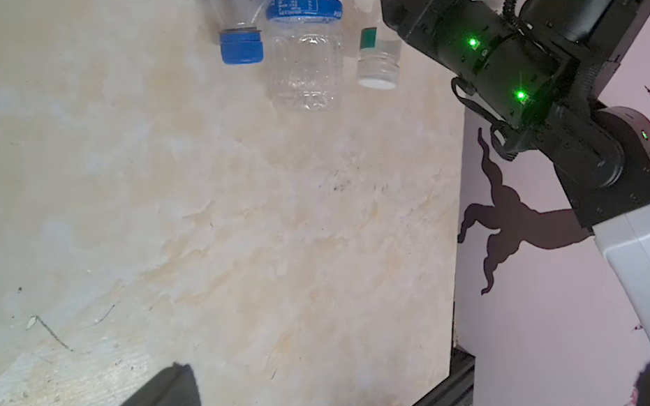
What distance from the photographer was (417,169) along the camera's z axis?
0.606m

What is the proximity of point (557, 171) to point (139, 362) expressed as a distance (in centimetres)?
32.4

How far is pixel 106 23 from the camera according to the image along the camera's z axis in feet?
1.078

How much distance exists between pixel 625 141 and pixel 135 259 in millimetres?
342

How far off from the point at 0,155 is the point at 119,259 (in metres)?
0.096

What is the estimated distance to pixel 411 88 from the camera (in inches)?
22.55

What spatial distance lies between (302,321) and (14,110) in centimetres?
29.8

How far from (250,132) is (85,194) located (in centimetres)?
13.0

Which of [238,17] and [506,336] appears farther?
[506,336]

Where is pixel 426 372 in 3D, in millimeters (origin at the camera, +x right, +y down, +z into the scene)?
(151, 220, 689)

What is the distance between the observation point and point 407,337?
64.3 centimetres

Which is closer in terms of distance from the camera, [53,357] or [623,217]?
[623,217]

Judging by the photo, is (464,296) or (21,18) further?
(464,296)

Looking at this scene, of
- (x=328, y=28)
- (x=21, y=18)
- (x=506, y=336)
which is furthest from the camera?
(x=506, y=336)

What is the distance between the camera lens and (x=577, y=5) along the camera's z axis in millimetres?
264

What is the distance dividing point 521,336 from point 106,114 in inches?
25.38

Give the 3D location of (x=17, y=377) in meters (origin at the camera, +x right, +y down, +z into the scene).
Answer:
(-0.177, 0.093, 0.339)

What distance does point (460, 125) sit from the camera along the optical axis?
0.667m

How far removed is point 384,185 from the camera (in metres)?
0.561

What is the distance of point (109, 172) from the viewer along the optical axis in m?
0.349

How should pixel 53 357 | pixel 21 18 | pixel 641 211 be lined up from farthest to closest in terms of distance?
pixel 53 357 → pixel 21 18 → pixel 641 211

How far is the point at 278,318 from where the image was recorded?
0.478 m

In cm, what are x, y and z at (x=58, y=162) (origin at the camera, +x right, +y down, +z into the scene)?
(-16.1, -2.7, 32.8)
